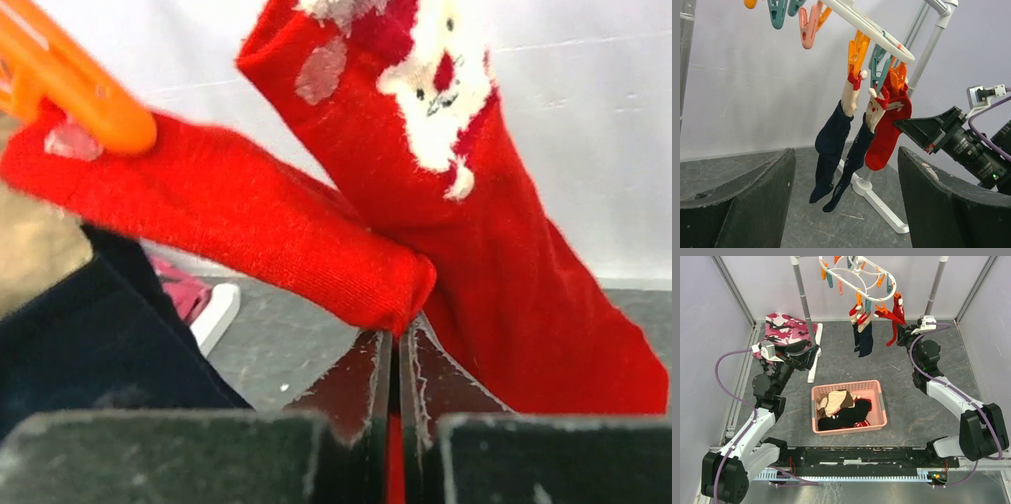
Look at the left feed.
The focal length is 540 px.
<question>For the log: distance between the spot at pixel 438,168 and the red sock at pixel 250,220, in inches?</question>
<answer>1.7in</answer>
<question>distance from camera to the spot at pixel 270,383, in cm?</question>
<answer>54.2cm</answer>
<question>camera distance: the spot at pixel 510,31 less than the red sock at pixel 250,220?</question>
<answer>no</answer>
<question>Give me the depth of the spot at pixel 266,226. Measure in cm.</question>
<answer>12.0cm</answer>
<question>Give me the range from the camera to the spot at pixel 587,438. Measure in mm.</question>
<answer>31mm</answer>
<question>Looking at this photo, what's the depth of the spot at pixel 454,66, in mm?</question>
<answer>124mm</answer>
